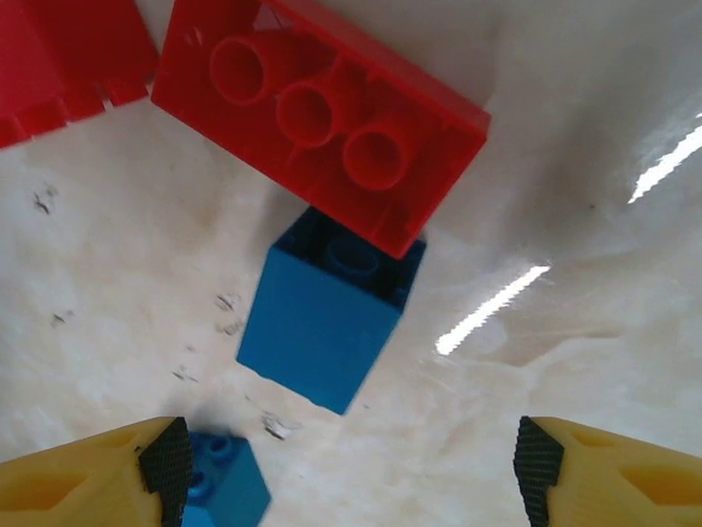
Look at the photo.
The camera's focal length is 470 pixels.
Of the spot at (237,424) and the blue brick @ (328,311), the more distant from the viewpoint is the spot at (237,424).
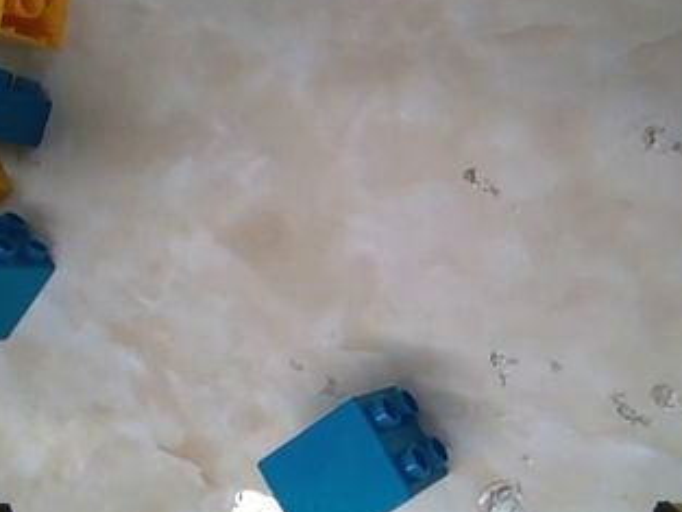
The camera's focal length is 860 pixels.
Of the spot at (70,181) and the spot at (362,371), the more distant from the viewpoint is the spot at (70,181).
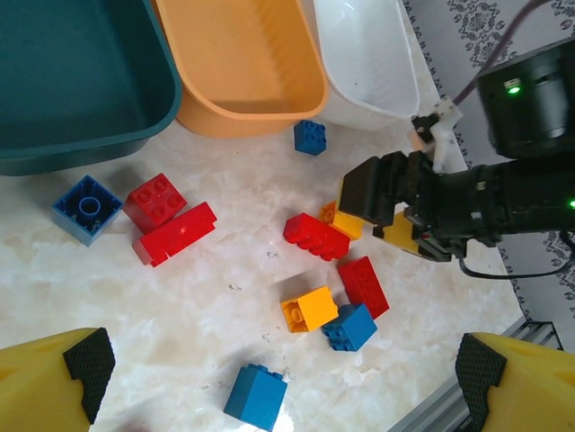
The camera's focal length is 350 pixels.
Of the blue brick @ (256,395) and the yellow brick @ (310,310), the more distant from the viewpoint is the yellow brick.
